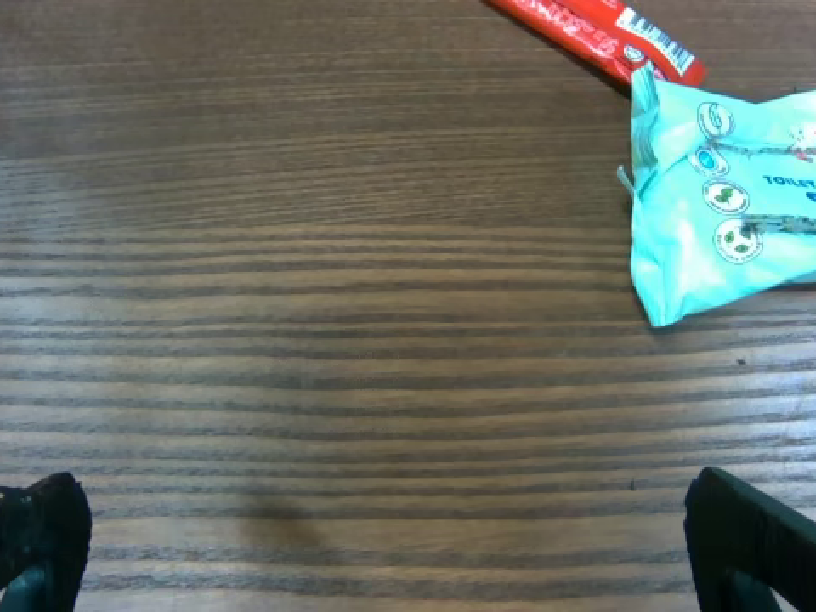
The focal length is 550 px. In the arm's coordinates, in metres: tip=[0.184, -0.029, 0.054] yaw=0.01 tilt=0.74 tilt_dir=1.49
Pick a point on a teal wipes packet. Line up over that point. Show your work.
Teal wipes packet: pixel (786, 187)
Where the gripper would land: (375, 487)
Offset right in the picture ≈ 0.126 m
Offset up in the picture ≈ 0.093 m
Picture right, in the arm's axes = (cos(yaw), sin(yaw)) = (cos(0.01), sin(0.01)) = (1.000, 0.010)
Picture up, in the arm's axes = (-sin(yaw), cos(yaw)) = (-0.010, 1.000)
Move = offset right × picture right + offset up × picture up = 0.126 × (1.000, 0.010) + 0.093 × (-0.010, 1.000) = (0.125, 0.094) m
Target = tip + move = (0.184, -0.029) + (0.125, 0.094) = (0.309, 0.065) m
Length of the move = √(0.125² + 0.094²) = 0.156 m
Lined up before moving (within 0.02 m)? 0.156 ≥ 0.02, so no
